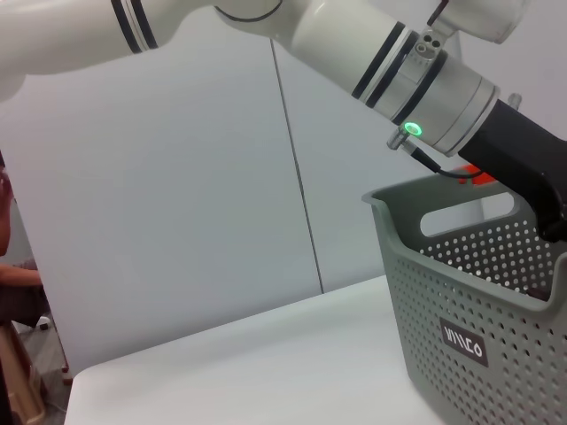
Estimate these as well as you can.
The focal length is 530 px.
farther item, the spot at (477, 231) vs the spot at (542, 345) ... the spot at (477, 231)
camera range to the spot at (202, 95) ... 76.9 cm
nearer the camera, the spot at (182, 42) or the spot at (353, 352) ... the spot at (353, 352)
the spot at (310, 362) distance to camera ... 62.3 cm
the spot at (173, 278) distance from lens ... 80.1 cm
